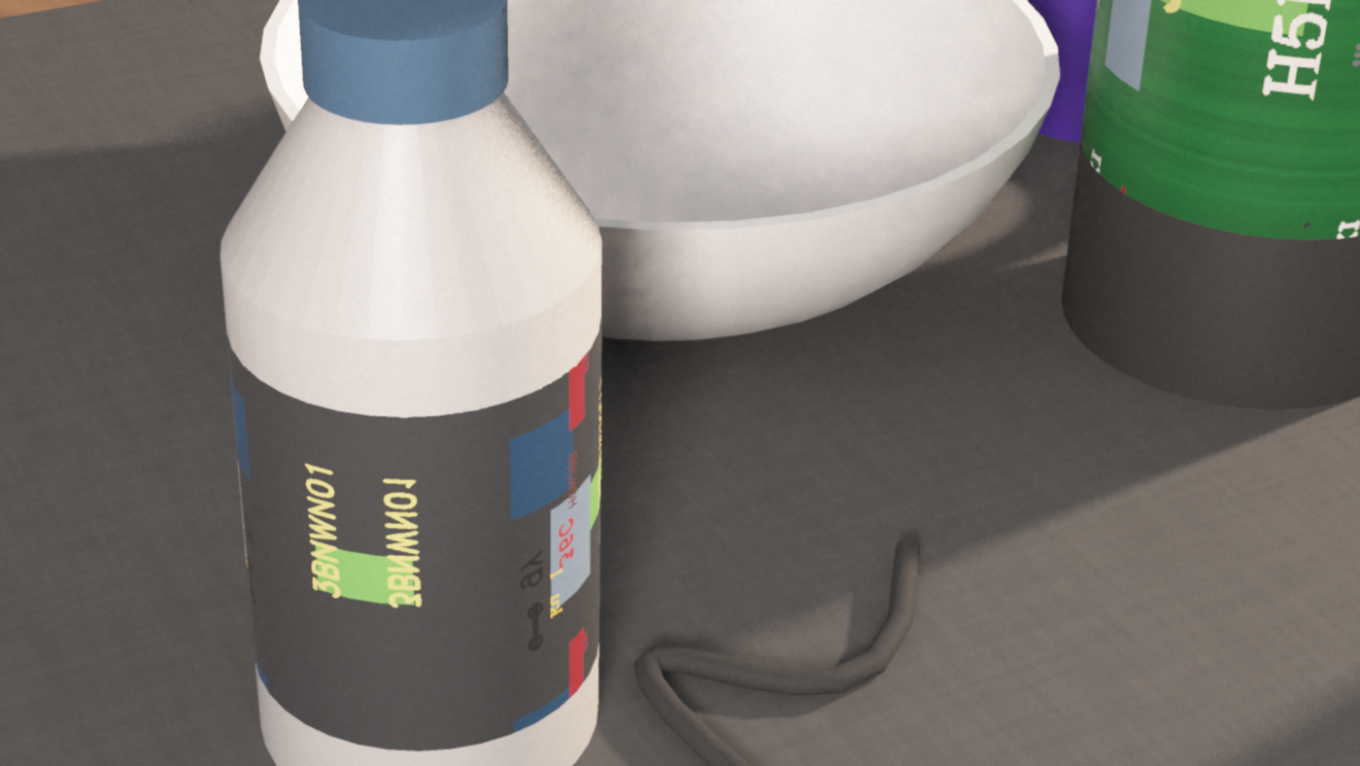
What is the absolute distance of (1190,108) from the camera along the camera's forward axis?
487mm

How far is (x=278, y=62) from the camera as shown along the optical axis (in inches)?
20.81

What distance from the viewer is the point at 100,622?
1.465 ft

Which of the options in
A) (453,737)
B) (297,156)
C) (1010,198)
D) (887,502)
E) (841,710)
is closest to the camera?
(297,156)

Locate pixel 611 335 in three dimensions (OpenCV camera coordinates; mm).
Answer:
(-14, -10, 509)

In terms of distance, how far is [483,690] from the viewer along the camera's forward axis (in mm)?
393

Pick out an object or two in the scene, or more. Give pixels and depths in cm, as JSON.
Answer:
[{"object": "bowl", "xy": [762, 141], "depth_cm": 59.8}]

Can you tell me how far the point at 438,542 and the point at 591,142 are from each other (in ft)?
0.780

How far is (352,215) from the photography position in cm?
35.6

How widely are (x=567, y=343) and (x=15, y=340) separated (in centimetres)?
19.8

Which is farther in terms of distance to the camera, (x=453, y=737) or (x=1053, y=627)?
(x=1053, y=627)

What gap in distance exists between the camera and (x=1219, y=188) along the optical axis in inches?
19.37

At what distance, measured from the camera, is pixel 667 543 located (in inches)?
18.53

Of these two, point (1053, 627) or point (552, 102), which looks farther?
point (552, 102)

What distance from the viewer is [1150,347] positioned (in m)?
0.518

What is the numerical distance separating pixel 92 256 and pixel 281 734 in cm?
18.3

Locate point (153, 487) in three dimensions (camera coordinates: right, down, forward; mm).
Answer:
(-102, 20, 482)

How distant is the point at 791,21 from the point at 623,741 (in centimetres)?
23.8
